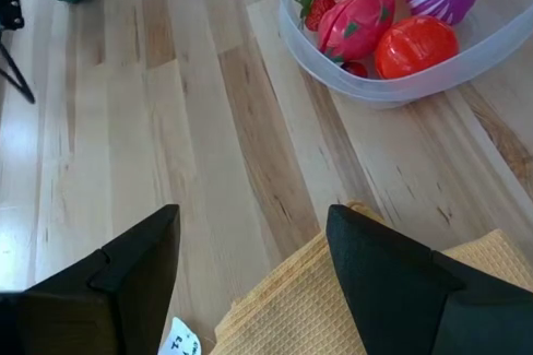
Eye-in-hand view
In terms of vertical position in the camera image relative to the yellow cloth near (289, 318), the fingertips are further up.
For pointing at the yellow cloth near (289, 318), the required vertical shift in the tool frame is down.
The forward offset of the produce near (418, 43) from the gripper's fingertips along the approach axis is 17.4 centimeters.
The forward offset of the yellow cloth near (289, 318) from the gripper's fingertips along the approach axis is 7.2 centimeters.
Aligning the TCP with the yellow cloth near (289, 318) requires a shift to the right.
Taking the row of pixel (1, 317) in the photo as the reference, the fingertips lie above it.
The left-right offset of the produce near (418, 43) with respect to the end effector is 12.8 centimeters right.
